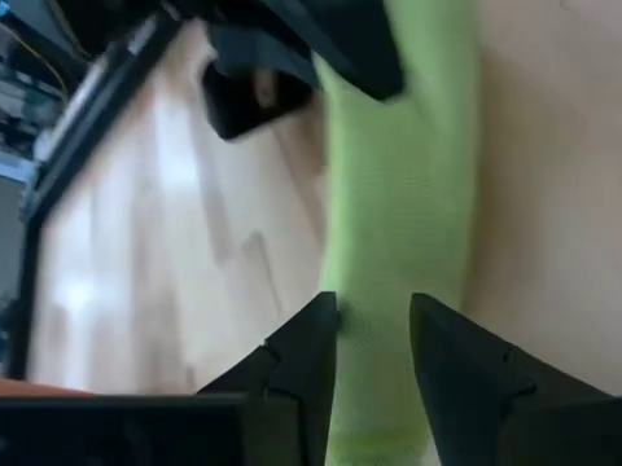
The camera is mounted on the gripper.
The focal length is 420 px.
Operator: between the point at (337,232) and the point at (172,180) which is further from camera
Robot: The point at (172,180)
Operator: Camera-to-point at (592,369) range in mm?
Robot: Approx. 121 millimetres
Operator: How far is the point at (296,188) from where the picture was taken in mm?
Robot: Approx. 239 millimetres
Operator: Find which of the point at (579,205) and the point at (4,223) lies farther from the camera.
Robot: The point at (4,223)
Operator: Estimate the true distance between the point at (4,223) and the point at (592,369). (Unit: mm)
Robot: Approx. 4795 millimetres
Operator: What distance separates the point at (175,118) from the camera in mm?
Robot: Approx. 380 millimetres
